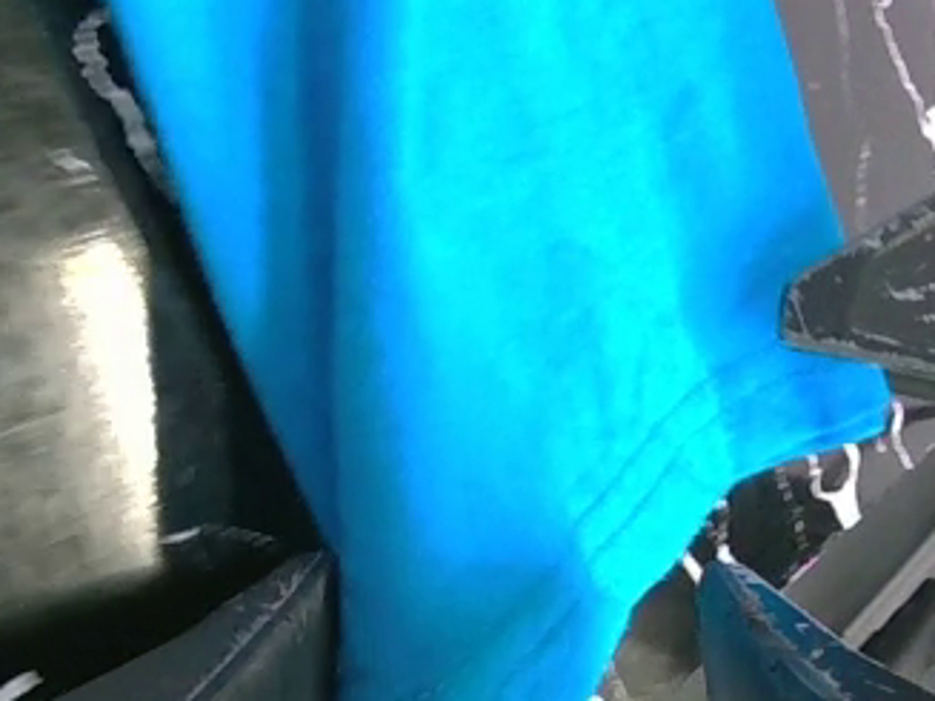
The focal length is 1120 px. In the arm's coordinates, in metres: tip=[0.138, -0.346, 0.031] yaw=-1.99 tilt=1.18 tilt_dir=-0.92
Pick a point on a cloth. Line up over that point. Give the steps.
Cloth: at (444, 12)
Going straight down, the gripper lands at: (505, 598)
Offset right in the picture ≈ -0.009 m
Offset up in the picture ≈ 0.081 m
Picture right, in the arm's axes = (cos(yaw), sin(yaw)) = (cos(-1.99), sin(-1.99)) = (-0.407, -0.913)
Picture up, in the arm's axes = (-sin(yaw), cos(yaw)) = (0.913, -0.407)
Move = offset right × picture right + offset up × picture up = -0.009 × (-0.407, -0.913) + 0.081 × (0.913, -0.407) = (0.078, -0.025) m
Target = tip + move = (0.138, -0.346) + (0.078, -0.025) = (0.216, -0.371) m
Distance to move = √(0.078² + (-0.025)²) = 0.082 m
Already lined up (within 0.02 m)? 0.082 ≥ 0.02, so no
